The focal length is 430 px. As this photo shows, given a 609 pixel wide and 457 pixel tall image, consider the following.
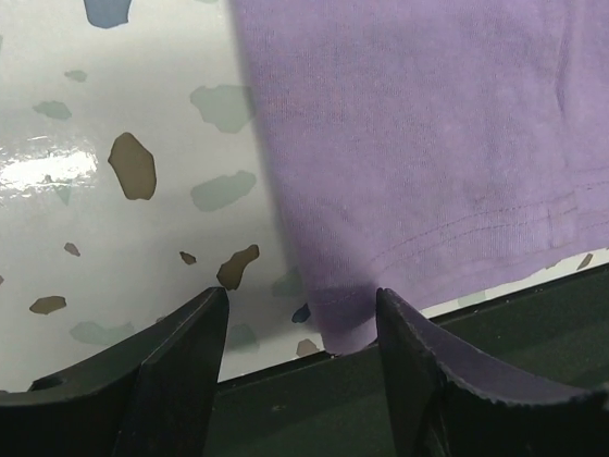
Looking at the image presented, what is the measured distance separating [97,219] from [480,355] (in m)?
0.11

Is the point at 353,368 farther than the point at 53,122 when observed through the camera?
Yes

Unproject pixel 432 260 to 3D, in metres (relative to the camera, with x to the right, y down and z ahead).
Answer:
(0.052, 0.013, 0.169)

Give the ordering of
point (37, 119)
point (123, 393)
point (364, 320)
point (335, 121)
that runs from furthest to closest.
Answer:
point (364, 320) > point (335, 121) > point (37, 119) > point (123, 393)

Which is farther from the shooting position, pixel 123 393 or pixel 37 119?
pixel 37 119

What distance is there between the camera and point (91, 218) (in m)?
0.13

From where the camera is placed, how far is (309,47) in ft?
0.41

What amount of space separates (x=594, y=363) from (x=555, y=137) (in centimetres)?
13.9

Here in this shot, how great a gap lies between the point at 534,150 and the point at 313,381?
0.13 metres

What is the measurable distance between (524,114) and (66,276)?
169mm

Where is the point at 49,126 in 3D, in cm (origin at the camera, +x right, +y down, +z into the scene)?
(-6.9, -2.8, 11.8)

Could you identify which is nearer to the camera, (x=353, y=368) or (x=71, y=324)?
(x=71, y=324)

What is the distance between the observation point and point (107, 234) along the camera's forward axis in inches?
5.26

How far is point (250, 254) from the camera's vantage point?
14.9 centimetres

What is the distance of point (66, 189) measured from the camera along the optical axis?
125mm

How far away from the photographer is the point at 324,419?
0.18 metres

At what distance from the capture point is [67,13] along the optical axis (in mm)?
108

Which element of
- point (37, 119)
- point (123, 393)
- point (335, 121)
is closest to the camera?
point (123, 393)

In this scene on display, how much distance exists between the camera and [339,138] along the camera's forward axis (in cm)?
14.0

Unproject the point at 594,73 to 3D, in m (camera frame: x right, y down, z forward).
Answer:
(0.111, -0.059, 0.155)

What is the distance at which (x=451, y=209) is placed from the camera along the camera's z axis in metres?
0.16

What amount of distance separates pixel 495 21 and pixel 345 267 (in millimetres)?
99

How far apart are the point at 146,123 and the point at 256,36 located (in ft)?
0.13
